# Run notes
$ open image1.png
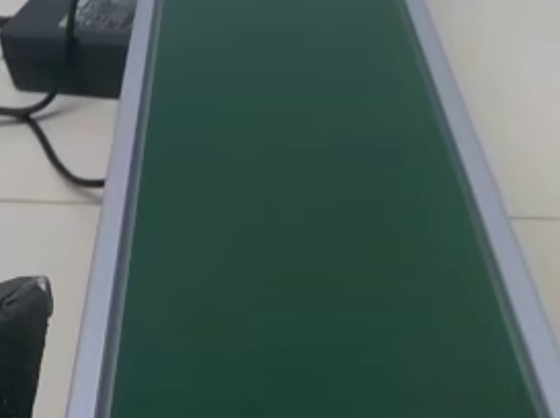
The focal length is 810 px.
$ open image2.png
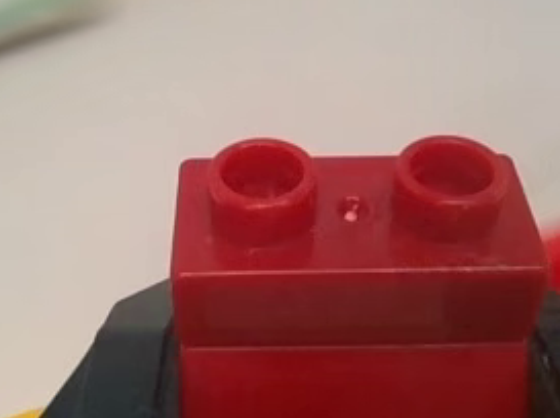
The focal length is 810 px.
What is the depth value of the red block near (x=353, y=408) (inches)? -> The red block near (x=353, y=408) sits 2.9 inches from the camera.
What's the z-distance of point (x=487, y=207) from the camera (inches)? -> Along the camera's viewing axis, point (x=487, y=207) is 2.8 inches out.
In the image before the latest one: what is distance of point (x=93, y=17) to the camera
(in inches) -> The depth of point (x=93, y=17) is 15.0 inches.
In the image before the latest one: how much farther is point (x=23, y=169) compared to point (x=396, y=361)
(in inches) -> The additional distance from the camera to point (x=23, y=169), beyond point (x=396, y=361), is 7.4 inches.
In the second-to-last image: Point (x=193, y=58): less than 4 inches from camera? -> Nope.
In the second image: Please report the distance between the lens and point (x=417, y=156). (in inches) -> The camera's distance to point (x=417, y=156) comes out to 3.0 inches.
